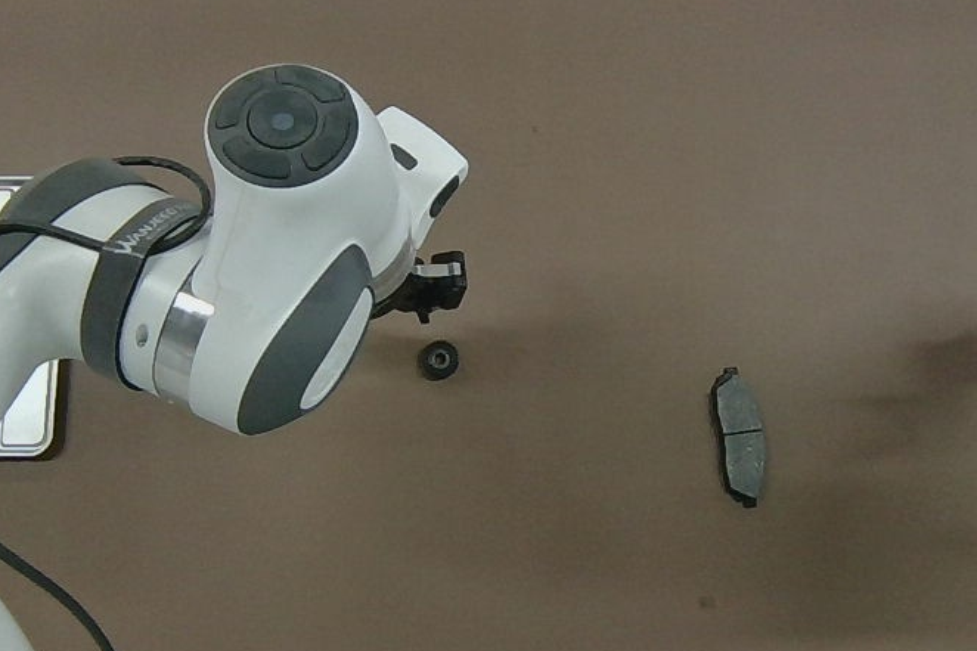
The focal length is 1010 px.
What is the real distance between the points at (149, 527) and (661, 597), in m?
0.436
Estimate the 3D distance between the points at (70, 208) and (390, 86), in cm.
45.7
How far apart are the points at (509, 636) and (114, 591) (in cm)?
33.3
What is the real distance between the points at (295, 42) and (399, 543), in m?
0.457
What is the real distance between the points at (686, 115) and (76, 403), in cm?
58.5
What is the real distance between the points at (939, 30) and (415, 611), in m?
0.698
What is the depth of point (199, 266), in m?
0.487
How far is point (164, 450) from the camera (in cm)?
86.0
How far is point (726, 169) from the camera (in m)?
0.898
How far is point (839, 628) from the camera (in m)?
0.850
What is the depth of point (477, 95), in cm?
90.7
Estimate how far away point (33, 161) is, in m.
0.891
